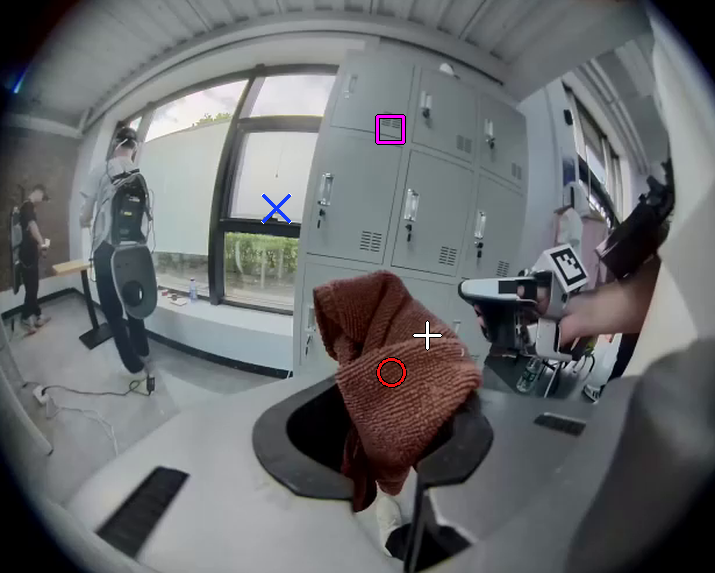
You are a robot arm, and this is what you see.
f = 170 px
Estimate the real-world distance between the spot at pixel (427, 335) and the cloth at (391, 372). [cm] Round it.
2

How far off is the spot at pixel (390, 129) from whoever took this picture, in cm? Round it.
45

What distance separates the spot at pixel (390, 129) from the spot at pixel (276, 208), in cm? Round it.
116

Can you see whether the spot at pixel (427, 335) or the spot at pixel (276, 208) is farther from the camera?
spot at pixel (276, 208)

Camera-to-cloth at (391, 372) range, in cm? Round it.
7

